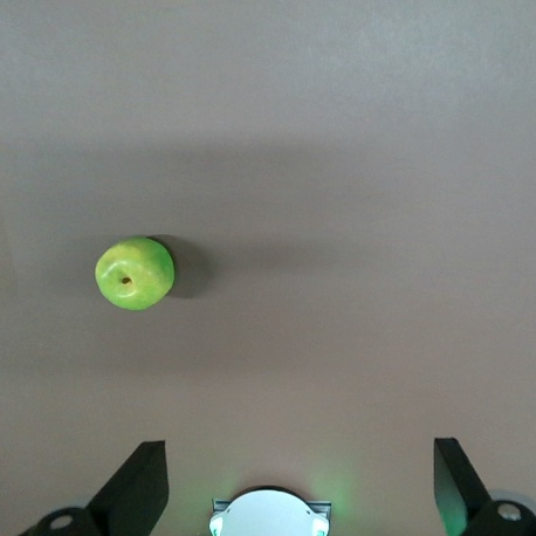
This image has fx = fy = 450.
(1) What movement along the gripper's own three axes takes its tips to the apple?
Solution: 19.8 cm to the left, then 3.2 cm up, then 33.4 cm forward
